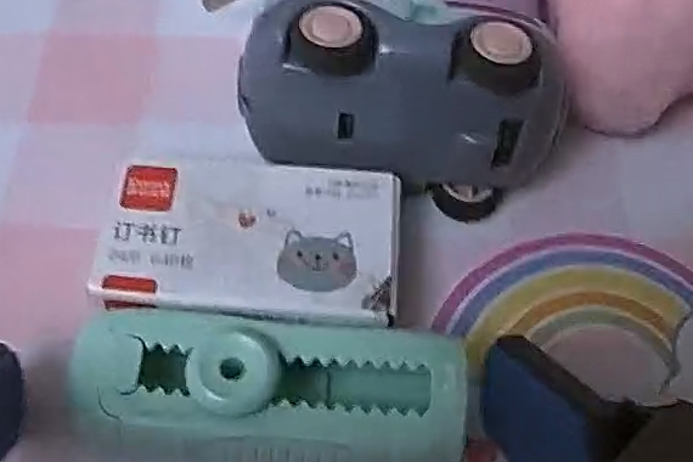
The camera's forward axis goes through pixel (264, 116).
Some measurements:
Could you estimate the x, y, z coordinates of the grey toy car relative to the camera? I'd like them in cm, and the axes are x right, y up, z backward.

(2.4, 1.1, -15.4)

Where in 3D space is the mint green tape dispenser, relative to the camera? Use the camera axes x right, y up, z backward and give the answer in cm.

(0.2, -4.1, -14.2)

